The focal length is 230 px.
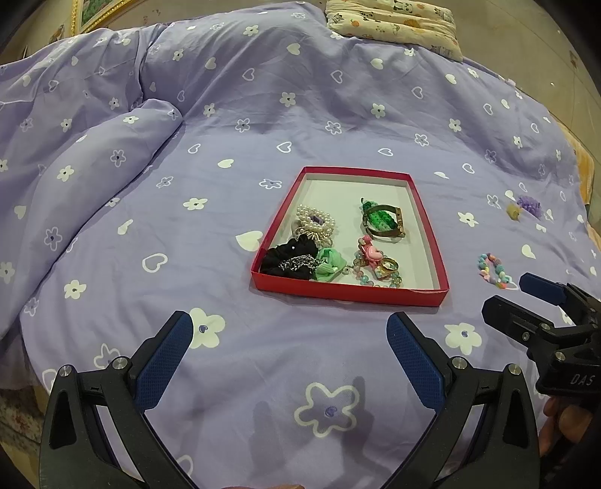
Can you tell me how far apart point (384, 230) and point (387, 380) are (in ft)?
0.715

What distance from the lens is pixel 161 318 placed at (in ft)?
0.669

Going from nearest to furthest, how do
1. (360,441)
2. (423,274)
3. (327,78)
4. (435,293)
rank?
(360,441) < (435,293) < (423,274) < (327,78)

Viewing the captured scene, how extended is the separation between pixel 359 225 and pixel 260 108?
429 mm

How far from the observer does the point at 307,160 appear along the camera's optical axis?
48.5cm

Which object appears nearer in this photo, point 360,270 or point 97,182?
point 360,270

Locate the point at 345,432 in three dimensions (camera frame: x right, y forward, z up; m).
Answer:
(0.036, 0.112, -0.119)

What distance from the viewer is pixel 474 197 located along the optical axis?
14.36 inches

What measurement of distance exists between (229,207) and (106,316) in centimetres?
25.5

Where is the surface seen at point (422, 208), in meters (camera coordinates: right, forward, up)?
(0.201, 0.307, 0.059)

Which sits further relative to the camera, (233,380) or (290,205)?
(290,205)

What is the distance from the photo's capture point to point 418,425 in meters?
0.104

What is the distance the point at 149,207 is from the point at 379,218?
407 millimetres

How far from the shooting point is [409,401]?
0.117 meters

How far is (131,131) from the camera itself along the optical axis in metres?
0.436

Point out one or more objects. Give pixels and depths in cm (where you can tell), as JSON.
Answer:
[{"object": "pastel bead bracelet", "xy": [493, 270]}, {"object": "ring", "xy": [377, 268]}, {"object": "pearl scrunchie", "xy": [314, 220], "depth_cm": 33.5}, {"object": "red tray", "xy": [430, 233], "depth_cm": 26.4}, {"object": "purple duvet", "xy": [94, 158]}, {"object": "black scrunchie", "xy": [275, 255], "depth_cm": 27.1}]

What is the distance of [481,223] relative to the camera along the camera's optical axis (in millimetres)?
308

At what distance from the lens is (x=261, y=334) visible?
0.658 feet
